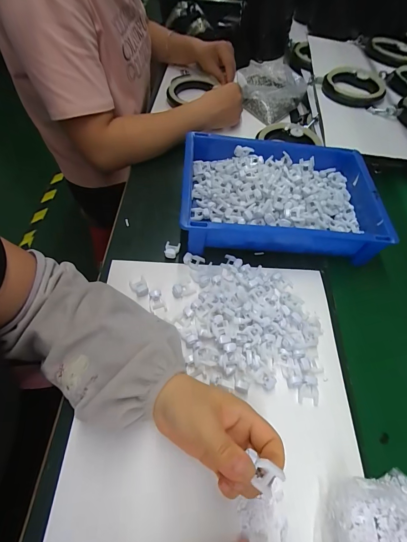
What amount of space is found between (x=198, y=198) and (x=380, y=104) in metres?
0.457

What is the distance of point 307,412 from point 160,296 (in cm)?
22.4

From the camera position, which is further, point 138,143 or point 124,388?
point 138,143

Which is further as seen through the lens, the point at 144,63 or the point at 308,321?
the point at 144,63

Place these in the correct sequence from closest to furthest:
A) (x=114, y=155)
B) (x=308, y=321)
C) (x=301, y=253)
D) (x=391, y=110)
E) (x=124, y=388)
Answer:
(x=124, y=388), (x=308, y=321), (x=301, y=253), (x=114, y=155), (x=391, y=110)

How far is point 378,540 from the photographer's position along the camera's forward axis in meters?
0.264

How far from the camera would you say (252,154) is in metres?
0.476

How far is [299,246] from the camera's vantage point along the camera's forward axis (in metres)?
0.414

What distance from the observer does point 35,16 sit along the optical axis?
15.20 inches

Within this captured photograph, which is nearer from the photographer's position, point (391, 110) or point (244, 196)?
point (244, 196)

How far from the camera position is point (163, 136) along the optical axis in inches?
20.67

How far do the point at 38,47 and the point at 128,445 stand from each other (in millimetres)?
535

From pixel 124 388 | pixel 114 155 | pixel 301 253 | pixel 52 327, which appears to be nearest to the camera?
pixel 124 388

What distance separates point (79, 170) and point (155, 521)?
0.672 meters

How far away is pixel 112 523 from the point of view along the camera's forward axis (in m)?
0.267

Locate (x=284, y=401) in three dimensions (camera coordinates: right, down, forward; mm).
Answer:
(93, 151, 326)

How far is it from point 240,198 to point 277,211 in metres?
0.059

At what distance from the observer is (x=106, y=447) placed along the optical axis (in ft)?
0.970

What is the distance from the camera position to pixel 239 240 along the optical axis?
1.329 feet

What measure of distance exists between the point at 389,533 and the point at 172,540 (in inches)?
8.13

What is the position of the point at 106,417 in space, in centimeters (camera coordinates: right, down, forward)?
(-8.8, 13.4, 25.8)

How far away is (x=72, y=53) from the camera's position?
425 millimetres

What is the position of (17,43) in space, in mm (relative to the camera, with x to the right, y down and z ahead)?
(-285, -349, 433)
